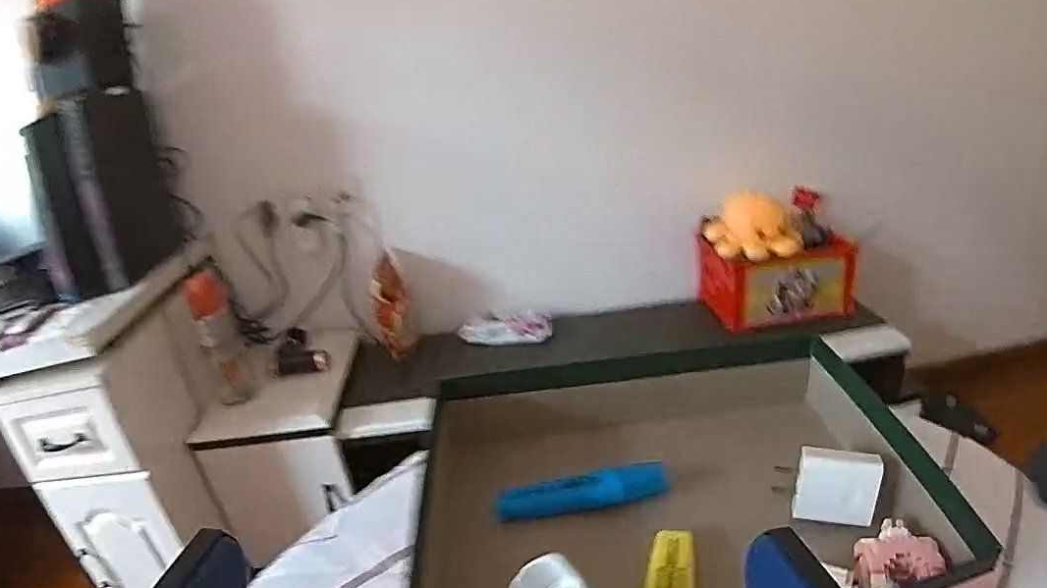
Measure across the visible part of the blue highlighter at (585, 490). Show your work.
Physical size ~ 10.5 cm
Endpoints: (495, 507), (666, 476)
Apparent size = sqrt((666 - 495)**2 + (507 - 476)**2) = 174 px
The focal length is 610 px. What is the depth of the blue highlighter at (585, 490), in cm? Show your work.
Distance = focal length * physical size / apparent size = 610 * 10.5 / 174 = 36.8 cm
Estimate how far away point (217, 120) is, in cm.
115.1
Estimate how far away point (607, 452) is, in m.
0.405
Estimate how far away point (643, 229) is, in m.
1.314
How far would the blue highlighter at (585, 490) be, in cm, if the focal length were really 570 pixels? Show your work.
Distance = focal length * physical size / apparent size = 570 * 10.5 / 174 = 34.4 cm
